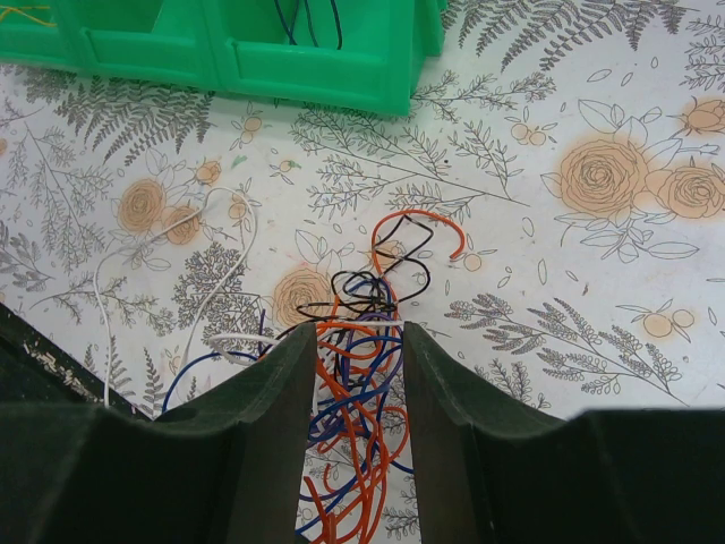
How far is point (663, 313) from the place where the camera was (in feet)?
0.668

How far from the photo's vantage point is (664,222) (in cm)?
21.1

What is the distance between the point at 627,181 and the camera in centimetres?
22.0

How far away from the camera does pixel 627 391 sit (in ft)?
0.661

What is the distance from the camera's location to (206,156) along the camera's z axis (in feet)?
0.992

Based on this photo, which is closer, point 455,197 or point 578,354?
point 578,354

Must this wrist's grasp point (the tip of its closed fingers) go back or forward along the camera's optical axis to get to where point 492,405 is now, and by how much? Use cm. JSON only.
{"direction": "back", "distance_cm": 6.9}

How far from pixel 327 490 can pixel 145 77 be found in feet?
0.934

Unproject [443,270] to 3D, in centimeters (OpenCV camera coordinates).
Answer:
(4.3, -0.4, 23.8)

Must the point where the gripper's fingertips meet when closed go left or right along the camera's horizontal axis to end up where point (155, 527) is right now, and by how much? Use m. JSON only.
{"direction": "left", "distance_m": 0.019}

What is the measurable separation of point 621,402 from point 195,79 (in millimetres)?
298

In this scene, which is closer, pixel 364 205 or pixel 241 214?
pixel 364 205

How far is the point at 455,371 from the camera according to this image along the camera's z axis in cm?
10.1

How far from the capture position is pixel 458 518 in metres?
0.067

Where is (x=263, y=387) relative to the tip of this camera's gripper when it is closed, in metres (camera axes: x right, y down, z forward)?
(-0.019, 0.003, -0.059)

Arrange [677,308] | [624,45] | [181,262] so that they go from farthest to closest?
[181,262]
[624,45]
[677,308]

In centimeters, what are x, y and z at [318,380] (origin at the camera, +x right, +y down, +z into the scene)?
(-2.4, 5.6, 24.1)

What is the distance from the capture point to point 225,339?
26.9cm

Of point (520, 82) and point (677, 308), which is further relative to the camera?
point (520, 82)

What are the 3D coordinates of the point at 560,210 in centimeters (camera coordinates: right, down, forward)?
(10.1, -3.4, 22.7)

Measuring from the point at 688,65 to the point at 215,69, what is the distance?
257 mm

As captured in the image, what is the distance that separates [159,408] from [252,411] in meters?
0.231

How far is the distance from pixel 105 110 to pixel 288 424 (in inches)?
13.74

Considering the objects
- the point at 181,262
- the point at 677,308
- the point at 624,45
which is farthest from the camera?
the point at 181,262

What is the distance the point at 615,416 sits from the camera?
0.034 meters

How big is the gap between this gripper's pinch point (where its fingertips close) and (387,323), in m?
0.091

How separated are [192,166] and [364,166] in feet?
0.411
